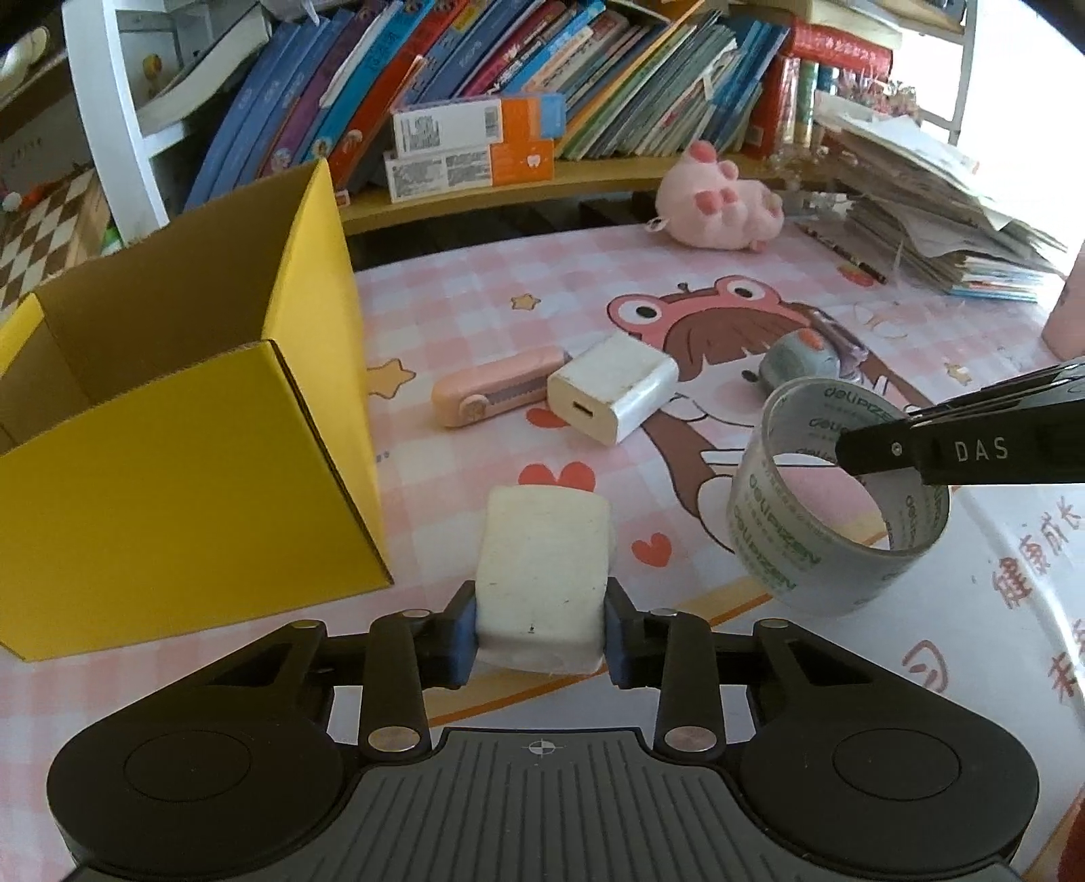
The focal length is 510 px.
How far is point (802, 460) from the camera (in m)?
0.23
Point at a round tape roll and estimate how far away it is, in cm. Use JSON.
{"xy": [822, 574], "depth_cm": 13.9}
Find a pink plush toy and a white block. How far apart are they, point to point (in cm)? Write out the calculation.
Pink plush toy: at (702, 200), depth ≈ 32.9 cm
White block: at (608, 390), depth ≈ 22.4 cm
Gap across the image ≈ 18.9 cm
Depth gap = 32.9 − 22.4 = 10.5 cm
Distance = √(gap across the image² + depth gap²) = √(18.9² + 10.5²) = 21.6 cm
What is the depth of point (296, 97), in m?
0.31
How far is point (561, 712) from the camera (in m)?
0.16
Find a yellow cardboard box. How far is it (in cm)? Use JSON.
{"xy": [190, 469], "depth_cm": 11.8}
